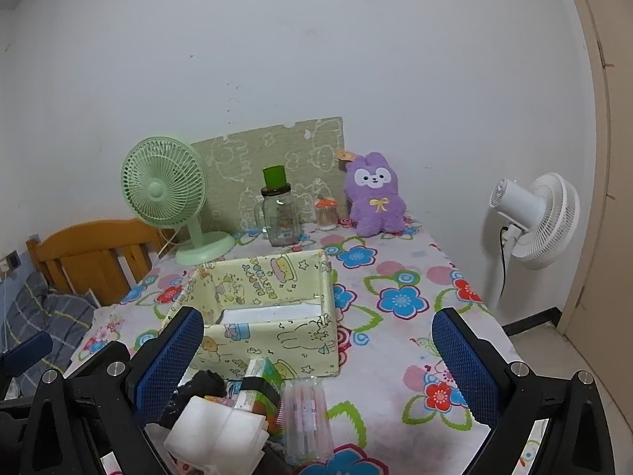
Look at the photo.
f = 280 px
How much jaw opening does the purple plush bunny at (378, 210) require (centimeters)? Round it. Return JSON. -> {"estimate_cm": 12}
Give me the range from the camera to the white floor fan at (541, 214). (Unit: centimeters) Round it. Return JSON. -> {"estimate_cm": 56}
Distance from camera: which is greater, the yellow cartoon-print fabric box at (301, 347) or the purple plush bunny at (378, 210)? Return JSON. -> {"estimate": "purple plush bunny"}
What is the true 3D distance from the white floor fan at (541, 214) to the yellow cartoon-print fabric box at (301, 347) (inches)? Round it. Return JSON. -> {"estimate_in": 28}
